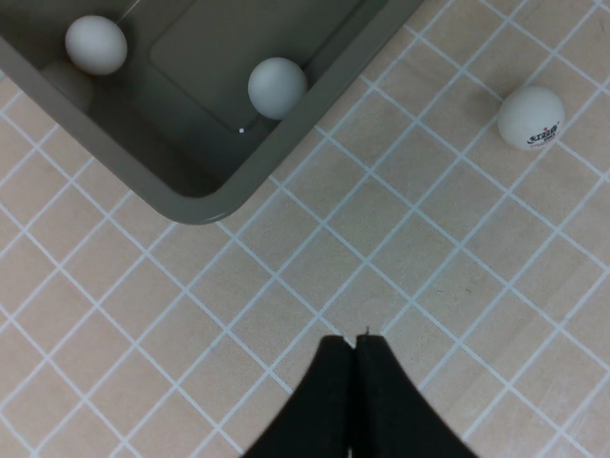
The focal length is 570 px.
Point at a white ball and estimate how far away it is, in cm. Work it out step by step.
Pixel: (531, 112)
Edge pixels: (498, 118), (564, 118)
Span in pixels = 564 - 498 = 66 px
Real span ≈ 3.8 cm
Distance from the camera = focal length * real span / span in pixels = 570 * 3.8 / 66 = 32.8 cm
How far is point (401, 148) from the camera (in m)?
0.390
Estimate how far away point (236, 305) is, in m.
0.383
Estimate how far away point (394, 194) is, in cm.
38.5
